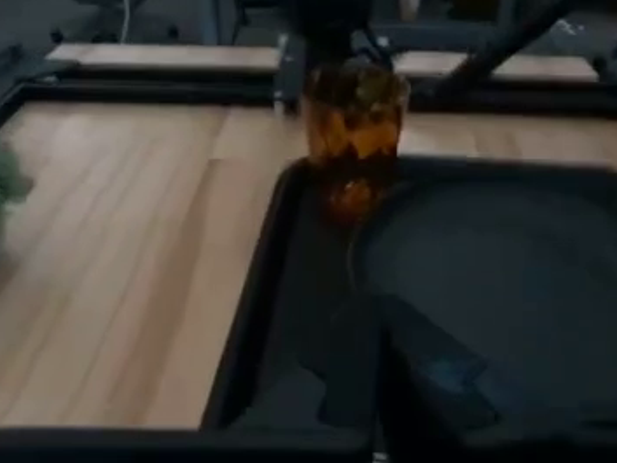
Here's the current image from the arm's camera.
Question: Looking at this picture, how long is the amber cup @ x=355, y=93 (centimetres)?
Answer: 13.0

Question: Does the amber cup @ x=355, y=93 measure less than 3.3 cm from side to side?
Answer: no

